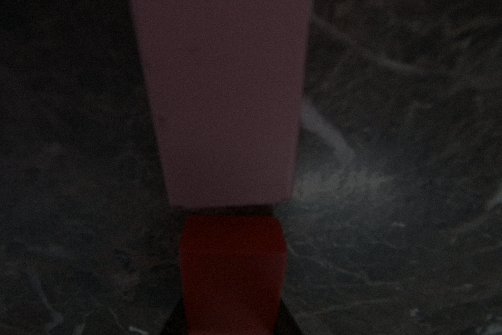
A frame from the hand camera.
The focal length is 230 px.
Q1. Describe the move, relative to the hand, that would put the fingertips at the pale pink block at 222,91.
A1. Shift 0.001 metres left, 0.082 metres up and 0.016 metres back.

